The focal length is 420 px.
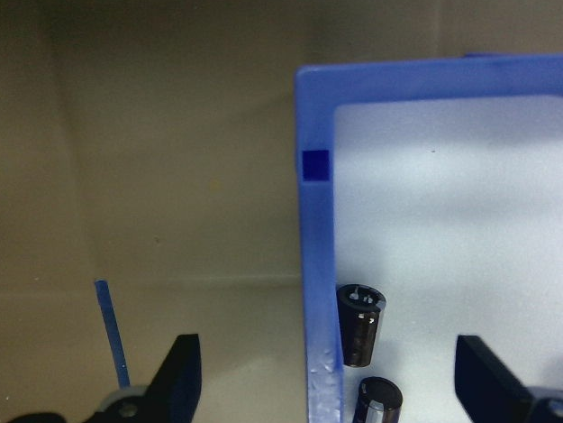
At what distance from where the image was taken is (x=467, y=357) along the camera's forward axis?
12.9 centimetres

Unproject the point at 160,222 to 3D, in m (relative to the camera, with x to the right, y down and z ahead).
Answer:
(-0.084, 0.008, 0.292)

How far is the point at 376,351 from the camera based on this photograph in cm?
28.4

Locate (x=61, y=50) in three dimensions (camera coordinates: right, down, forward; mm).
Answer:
(-135, -99, 257)

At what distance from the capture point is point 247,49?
250mm

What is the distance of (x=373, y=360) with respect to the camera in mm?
286

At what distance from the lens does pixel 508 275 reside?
0.849ft

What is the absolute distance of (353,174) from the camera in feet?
0.800

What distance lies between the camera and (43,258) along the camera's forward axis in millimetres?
307

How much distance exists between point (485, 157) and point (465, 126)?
0.022m

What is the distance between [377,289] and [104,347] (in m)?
0.221

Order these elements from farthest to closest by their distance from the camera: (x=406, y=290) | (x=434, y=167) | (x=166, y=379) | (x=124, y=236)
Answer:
(x=124, y=236) → (x=406, y=290) → (x=434, y=167) → (x=166, y=379)

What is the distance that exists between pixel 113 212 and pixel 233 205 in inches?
3.36

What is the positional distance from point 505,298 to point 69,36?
1.038 feet

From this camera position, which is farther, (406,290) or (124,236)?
(124,236)

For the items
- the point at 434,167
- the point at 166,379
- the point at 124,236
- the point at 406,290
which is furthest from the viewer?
the point at 124,236

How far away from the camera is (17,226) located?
30.0cm

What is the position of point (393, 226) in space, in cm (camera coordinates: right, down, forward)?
(6.8, 0.9, 25.2)

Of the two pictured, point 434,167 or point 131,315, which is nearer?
point 434,167

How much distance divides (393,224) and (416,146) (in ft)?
0.158

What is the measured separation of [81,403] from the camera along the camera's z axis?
0.354 metres

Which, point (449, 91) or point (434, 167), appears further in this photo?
point (434, 167)
